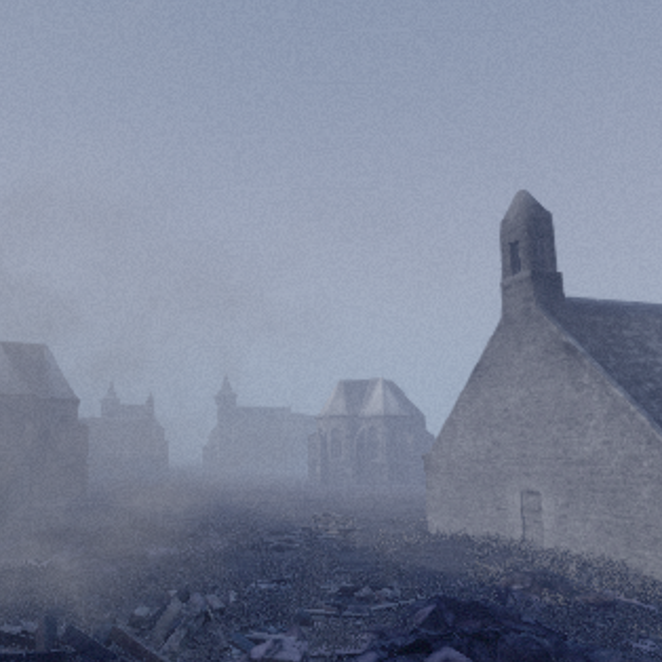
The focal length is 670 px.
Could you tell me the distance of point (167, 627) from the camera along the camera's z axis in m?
11.1

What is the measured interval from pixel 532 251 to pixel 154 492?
4430cm

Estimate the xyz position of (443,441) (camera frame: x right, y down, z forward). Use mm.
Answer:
(4637, 4743, 29543)

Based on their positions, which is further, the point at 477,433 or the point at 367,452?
the point at 367,452

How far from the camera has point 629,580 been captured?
17283mm

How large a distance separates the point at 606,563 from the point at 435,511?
429 inches

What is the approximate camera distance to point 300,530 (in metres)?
28.7

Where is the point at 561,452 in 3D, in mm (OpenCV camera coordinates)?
(7400, 3977, 23041)

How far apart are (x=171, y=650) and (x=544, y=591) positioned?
8.11 meters

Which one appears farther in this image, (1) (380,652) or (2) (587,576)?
(2) (587,576)

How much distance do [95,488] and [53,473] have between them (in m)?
17.9

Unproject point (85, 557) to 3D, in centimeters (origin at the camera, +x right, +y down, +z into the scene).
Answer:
(-767, 703, 2031)

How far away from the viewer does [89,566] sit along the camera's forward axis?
19.4 metres

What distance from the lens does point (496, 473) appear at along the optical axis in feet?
86.5

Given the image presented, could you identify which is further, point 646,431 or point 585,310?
point 585,310

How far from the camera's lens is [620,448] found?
20507 mm

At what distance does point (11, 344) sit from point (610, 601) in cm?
5020

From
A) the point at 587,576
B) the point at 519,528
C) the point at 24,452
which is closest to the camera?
the point at 587,576

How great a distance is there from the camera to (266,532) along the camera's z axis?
2780 centimetres

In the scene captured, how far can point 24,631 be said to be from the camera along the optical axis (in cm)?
1026

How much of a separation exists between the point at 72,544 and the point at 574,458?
16.2 metres

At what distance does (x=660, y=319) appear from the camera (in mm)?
26999

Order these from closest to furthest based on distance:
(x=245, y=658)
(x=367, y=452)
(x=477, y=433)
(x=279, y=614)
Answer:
(x=245, y=658) < (x=279, y=614) < (x=477, y=433) < (x=367, y=452)
